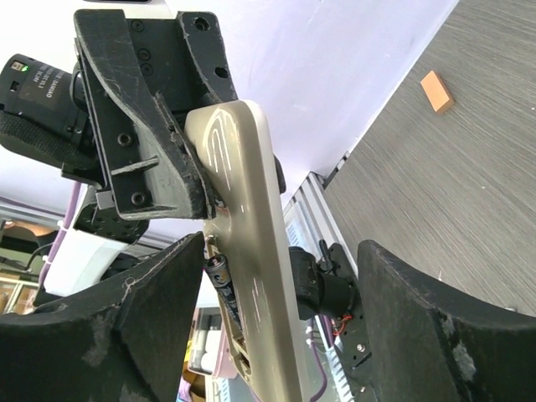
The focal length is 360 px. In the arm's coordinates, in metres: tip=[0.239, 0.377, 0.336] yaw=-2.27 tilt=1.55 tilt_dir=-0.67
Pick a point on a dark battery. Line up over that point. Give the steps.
Dark battery: pixel (217, 270)
Where the gripper would land: (279, 243)
Offset right in the image ≈ -0.010 m
Offset up in the image ≈ -0.014 m
Image right, in the arm's axes = (cos(yaw), sin(yaw)) = (cos(-2.27), sin(-2.27)) = (-0.644, -0.765)
Image up, in the arm's axes = (-sin(yaw), cos(yaw)) = (0.765, -0.644)
Move = offset right × image right + offset up × image up = -0.010 × (-0.644, -0.765) + (-0.014) × (0.765, -0.644) = (-0.004, 0.017) m
Goal = tip + move = (0.239, 0.377) + (-0.004, 0.017) = (0.235, 0.394) m
Length of the move = √((-0.004)² + 0.017²) = 0.017 m
Lined up already (within 0.02 m)? 0.017 < 0.02, so yes
